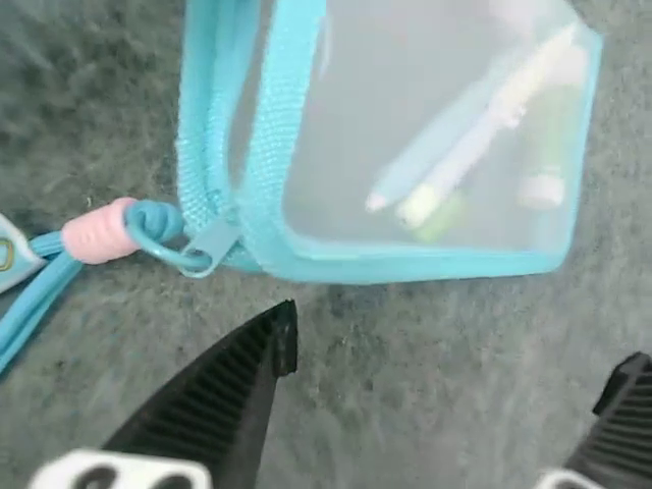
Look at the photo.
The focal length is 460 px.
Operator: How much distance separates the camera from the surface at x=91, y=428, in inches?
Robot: Roughly 6 inches
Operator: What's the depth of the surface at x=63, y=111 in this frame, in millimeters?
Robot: Roughly 159 millimeters
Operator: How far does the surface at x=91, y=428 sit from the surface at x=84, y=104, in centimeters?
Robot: Roughly 11 centimeters
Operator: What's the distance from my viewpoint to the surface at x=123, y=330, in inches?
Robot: Roughly 7 inches
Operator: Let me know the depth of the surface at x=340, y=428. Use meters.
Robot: Roughly 0.20 meters
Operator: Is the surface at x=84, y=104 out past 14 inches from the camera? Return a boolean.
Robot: False
